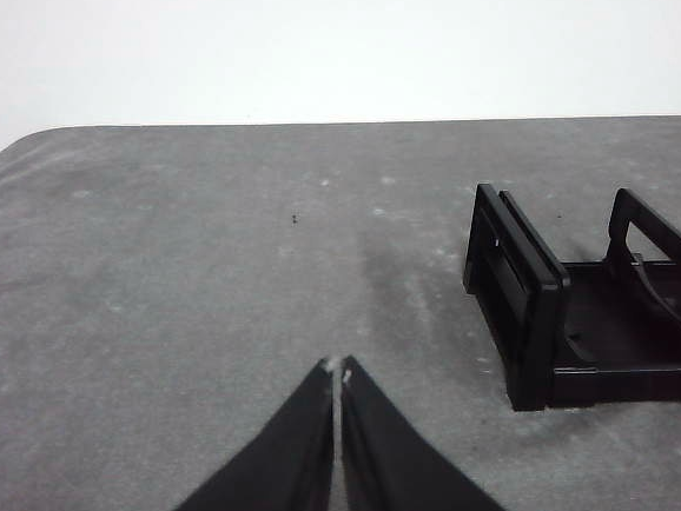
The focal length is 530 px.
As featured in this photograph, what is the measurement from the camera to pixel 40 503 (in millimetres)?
238

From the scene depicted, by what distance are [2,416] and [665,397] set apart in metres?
0.35

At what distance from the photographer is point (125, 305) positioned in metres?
0.37

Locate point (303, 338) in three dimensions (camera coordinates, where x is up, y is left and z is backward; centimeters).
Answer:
(-5.2, 2.3, -33.4)

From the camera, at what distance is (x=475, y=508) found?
70 mm

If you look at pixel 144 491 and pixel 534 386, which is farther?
pixel 534 386

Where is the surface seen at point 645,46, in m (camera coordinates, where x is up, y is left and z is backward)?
(0.270, -0.392, -0.689)

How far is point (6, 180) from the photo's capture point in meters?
0.56

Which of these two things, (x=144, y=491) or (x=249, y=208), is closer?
(x=144, y=491)

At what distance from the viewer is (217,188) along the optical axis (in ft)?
1.76

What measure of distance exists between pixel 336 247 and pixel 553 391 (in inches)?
8.06

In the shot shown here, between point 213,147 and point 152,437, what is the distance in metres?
0.44

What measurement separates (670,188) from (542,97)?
24.7 centimetres

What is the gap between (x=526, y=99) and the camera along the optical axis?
717 mm

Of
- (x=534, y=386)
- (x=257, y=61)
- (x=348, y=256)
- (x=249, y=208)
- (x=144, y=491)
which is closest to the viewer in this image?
(x=144, y=491)

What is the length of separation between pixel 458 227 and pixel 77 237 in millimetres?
323

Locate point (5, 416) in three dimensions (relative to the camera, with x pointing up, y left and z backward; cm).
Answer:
(-8.4, 17.6, -28.2)

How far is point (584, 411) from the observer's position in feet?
0.93

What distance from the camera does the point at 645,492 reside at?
0.24 m

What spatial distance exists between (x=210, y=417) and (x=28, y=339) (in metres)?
0.14

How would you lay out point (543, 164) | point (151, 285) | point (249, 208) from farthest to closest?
1. point (543, 164)
2. point (249, 208)
3. point (151, 285)

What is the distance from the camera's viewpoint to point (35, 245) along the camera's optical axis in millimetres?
439

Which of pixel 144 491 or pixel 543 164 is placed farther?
pixel 543 164
